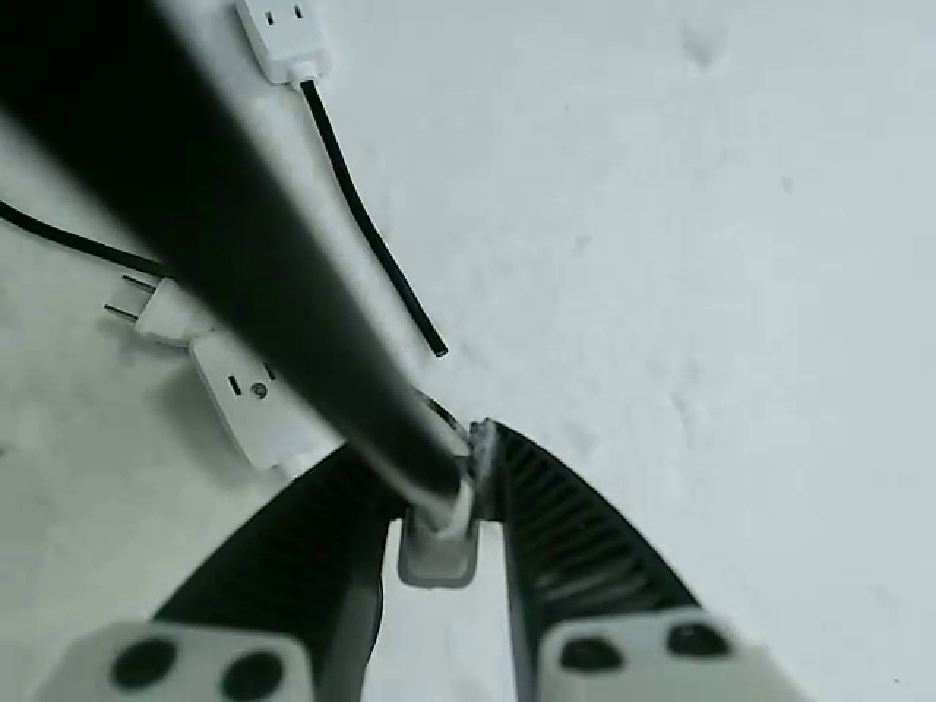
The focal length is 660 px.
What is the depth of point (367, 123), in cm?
28.5
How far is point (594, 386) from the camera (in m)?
0.263
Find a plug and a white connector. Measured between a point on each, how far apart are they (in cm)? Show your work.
Plug: pixel (164, 315), depth ≈ 23.5 cm
White connector: pixel (284, 32), depth ≈ 27.0 cm
Difference across the image ≈ 12.1 cm
Depth difference = 27.0 - 23.5 = 3.5 cm
Straight-line distance = sqrt(difference across the image^2 + depth difference^2) = sqrt(12.1^2 + 3.5^2) = 12.6 cm
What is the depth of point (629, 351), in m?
0.270
